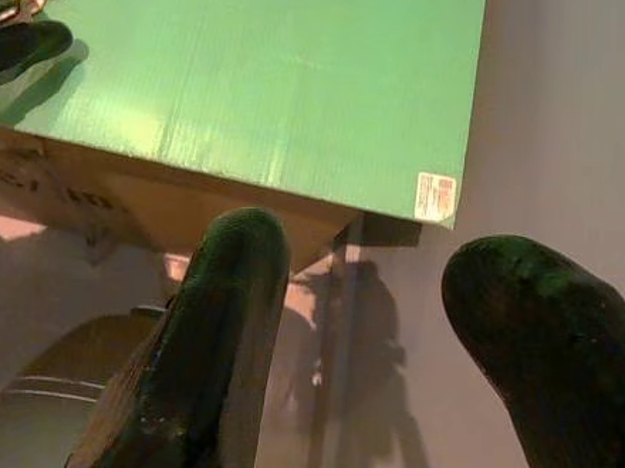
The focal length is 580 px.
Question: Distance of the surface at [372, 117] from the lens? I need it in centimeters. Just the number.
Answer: 31.7

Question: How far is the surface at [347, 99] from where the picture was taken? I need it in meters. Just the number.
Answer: 0.317

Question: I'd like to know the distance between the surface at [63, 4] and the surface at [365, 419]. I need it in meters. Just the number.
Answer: 0.452

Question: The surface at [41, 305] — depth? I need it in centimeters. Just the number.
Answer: 67.4

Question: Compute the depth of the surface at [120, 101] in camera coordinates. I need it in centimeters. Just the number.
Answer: 29.9

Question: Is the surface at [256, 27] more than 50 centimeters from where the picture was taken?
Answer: no

